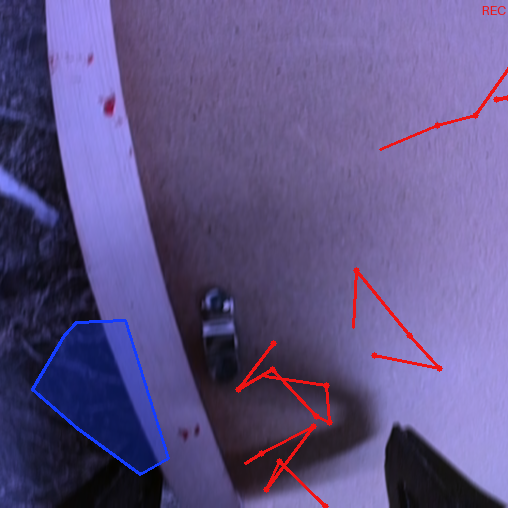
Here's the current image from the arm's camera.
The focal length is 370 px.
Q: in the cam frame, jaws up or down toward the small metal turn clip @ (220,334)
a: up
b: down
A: a: up
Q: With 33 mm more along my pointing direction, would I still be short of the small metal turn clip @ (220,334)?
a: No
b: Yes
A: a: No
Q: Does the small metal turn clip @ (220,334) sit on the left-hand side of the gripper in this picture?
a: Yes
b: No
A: a: Yes
